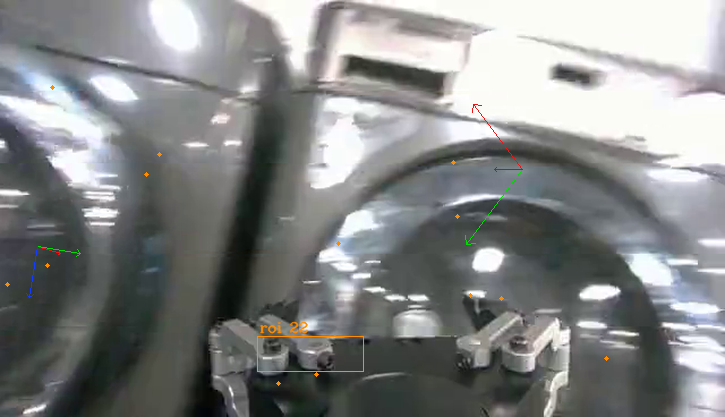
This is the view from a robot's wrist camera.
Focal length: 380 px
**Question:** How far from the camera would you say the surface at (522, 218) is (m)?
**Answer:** About 0.467 m from the camera.

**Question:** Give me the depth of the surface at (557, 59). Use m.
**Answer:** The depth is 0.461 m.

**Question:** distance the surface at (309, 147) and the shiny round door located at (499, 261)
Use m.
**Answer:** Roughly 0.278 m in a straight line.

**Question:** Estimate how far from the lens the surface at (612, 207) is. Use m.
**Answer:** About 0.459 m.

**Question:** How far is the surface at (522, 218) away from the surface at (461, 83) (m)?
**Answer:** Straight line: 0.184 m.

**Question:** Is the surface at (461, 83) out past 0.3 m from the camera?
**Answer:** yep

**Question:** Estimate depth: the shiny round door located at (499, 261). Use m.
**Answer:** 0.475 m from the camera.

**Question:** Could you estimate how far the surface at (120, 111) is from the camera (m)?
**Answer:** I'd estimate 0.480 m.

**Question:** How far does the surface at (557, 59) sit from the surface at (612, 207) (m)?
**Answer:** That's roughly 0.195 m.

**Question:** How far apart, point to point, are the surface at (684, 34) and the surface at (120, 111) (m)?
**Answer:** approx 0.723 m

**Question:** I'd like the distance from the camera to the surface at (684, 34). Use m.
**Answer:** 0.466 m, roughly.

